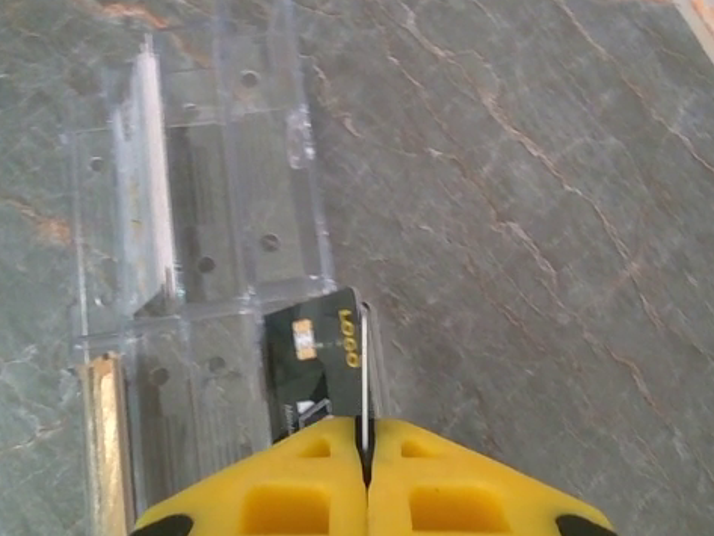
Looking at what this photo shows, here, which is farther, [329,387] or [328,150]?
[328,150]

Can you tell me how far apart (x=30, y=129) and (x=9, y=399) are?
0.392ft

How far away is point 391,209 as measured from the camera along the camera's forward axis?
0.279 metres

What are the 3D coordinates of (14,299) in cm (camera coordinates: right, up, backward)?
(-14.7, -1.3, -25.6)

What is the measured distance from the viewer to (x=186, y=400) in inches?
10.03

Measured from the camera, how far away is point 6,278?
0.257 m

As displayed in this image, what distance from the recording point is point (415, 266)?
0.902 feet

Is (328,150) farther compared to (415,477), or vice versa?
(328,150)

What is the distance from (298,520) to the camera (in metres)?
0.074

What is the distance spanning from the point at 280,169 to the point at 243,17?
3.26 inches

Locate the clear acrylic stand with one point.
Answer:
(200, 219)

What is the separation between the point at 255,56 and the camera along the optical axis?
28.6 cm

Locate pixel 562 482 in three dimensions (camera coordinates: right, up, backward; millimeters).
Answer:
(90, -94, -262)

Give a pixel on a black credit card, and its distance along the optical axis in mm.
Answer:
(311, 370), 170 mm

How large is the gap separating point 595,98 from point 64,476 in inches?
11.93

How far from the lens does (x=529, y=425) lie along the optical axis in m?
0.267

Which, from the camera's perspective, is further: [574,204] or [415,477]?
[574,204]

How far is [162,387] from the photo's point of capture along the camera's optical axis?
25.5 centimetres

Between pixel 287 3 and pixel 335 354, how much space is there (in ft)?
0.677
